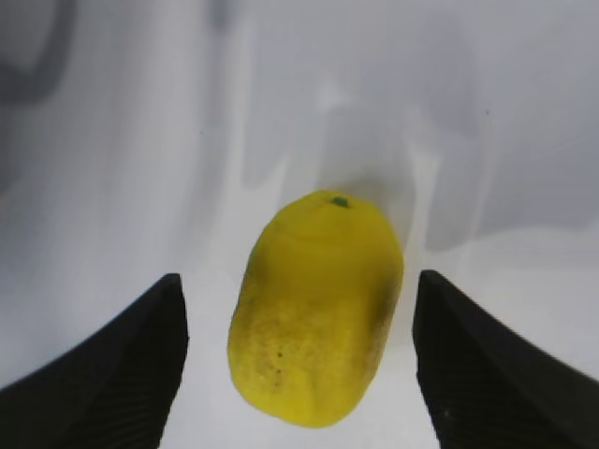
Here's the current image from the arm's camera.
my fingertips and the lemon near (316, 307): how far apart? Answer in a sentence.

Measured from the fingertips, the lemon near (316, 307) is 0.9 cm away.

